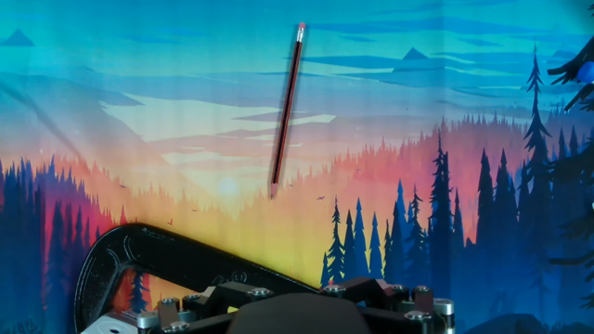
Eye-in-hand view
The spot at (371, 90) lies at roughly 0.445 m from the camera.
From the look of it, the spot at (436, 77) is 0.446 m from the camera.
The distance between the lens and the spot at (244, 241) is 0.447 m.
The spot at (172, 246) has a depth from the camera of 0.432 m.
